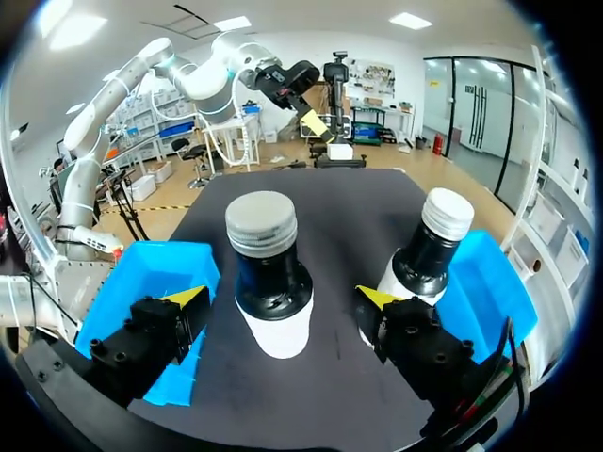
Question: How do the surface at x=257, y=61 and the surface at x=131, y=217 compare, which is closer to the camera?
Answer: The surface at x=257, y=61.

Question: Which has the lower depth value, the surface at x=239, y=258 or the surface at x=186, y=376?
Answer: The surface at x=239, y=258.

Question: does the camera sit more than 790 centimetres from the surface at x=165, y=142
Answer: No.

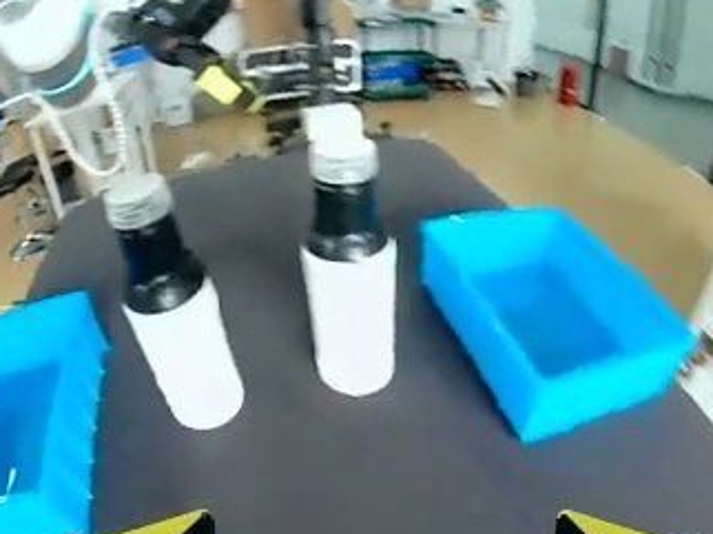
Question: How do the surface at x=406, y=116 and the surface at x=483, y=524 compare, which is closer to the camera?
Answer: The surface at x=483, y=524.

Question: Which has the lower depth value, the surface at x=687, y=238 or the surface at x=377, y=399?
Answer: The surface at x=377, y=399.

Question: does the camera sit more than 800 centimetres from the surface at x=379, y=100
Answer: No.

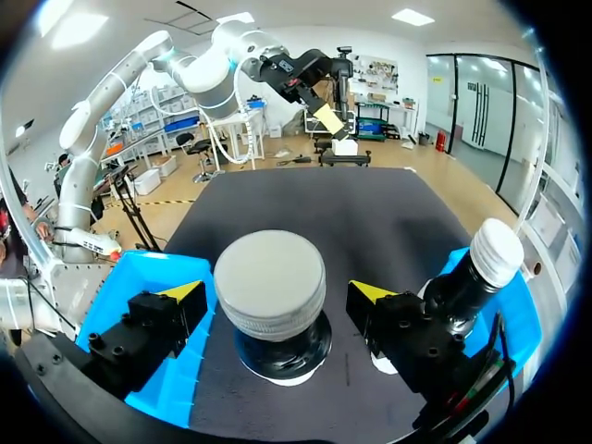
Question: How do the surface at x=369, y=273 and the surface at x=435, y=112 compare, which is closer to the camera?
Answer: The surface at x=369, y=273.

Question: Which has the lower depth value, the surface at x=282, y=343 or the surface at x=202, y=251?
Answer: The surface at x=282, y=343.

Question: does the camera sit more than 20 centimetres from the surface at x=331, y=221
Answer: Yes.

